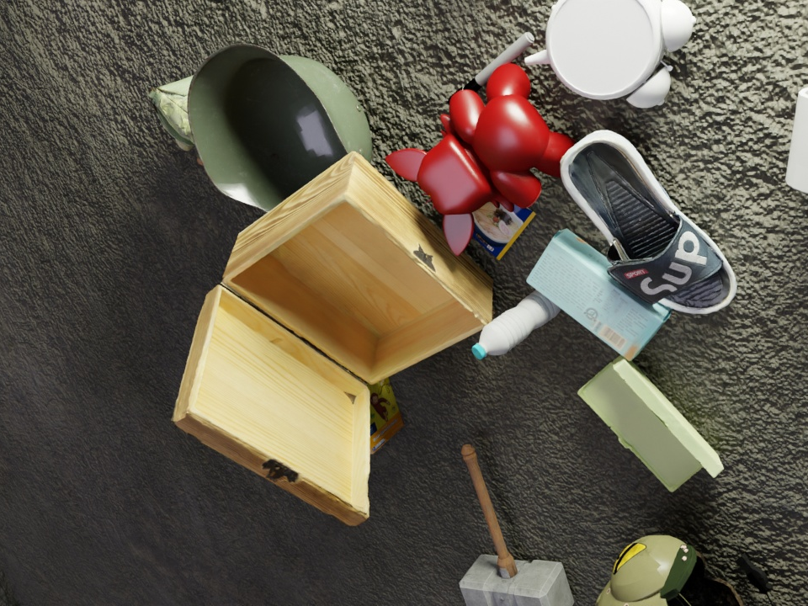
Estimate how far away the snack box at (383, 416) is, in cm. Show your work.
Edge pixels: (384, 378), (386, 443)
True size ≈ 10.3 cm
Size in pixels = √((386 - 384)² + (443 - 378)²) = 65 px
Focal length ≈ 770 px
Distance = focal length · true size / size in pixels = 770 · 10.3 / 65 = 122.0 cm
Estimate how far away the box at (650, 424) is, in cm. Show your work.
Edge pixels: (609, 363), (714, 476)
True size ≈ 20.0 cm
Size in pixels = √((714 - 609)² + (476 - 363)²) = 154 px
Distance = focal length · true size / size in pixels = 770 · 20.0 / 154 = 100.0 cm
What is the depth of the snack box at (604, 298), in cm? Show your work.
Edge pixels: (543, 251), (654, 335)
True size ≈ 17.6 cm
Size in pixels = √((654 - 543)² + (335 - 251)²) = 139 px
Distance = focal length · true size / size in pixels = 770 · 17.6 / 139 = 97.5 cm
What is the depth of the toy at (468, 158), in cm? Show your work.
Edge pixels: (395, 173), (526, 75)
True size ≈ 19.8 cm
Size in pixels = √((526 - 395)² + (173 - 75)²) = 164 px
Distance = focal length · true size / size in pixels = 770 · 19.8 / 164 = 93.0 cm
